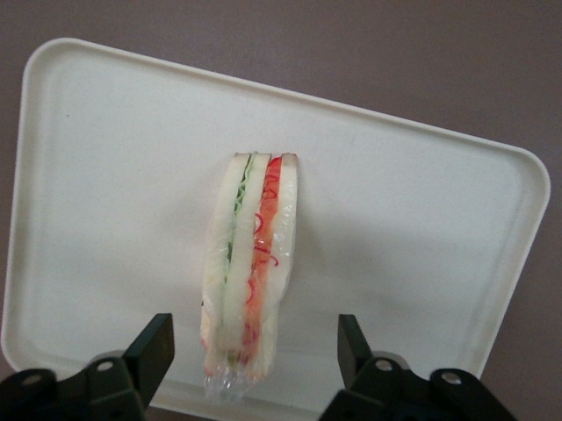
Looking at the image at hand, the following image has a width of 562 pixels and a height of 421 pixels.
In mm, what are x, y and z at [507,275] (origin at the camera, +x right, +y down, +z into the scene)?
(175, 47, 264)

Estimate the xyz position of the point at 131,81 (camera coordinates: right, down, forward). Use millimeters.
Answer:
(-109, -96, 243)

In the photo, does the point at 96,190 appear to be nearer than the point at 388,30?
No

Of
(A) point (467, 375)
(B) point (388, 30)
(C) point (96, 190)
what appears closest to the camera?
(A) point (467, 375)

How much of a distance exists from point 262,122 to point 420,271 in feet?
0.545

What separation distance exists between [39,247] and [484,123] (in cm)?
35.0

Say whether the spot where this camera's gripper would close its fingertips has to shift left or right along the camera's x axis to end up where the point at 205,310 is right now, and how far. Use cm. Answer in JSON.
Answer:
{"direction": "left", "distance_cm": 3.1}

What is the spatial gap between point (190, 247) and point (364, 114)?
16.4 cm

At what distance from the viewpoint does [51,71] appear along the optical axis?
9.48 inches

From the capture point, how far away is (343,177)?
0.830ft

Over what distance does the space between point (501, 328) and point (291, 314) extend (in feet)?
0.561

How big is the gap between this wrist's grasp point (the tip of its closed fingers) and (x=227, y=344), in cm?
3.0

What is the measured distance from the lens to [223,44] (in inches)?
9.40

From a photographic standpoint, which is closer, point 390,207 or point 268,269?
point 268,269

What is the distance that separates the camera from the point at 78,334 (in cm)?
27.8

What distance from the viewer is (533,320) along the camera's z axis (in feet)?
0.892

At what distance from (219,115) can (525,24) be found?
0.221m

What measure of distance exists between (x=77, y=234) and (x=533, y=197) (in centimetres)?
34.8

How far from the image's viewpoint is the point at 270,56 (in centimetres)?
24.0

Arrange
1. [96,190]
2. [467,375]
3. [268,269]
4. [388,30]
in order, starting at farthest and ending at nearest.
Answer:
1. [96,190]
2. [388,30]
3. [268,269]
4. [467,375]

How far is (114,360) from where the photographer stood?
11.3 centimetres

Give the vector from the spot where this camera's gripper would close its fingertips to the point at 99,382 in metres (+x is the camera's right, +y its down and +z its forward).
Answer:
(-0.043, -0.002, -0.062)

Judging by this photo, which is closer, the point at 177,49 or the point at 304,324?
the point at 177,49

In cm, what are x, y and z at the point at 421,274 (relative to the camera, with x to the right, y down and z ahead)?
(10.8, 4.6, 26.5)

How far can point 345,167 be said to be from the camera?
0.251 m

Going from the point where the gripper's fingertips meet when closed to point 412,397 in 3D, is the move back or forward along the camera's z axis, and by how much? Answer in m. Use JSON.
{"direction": "back", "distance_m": 0.063}

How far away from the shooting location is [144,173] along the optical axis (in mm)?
254
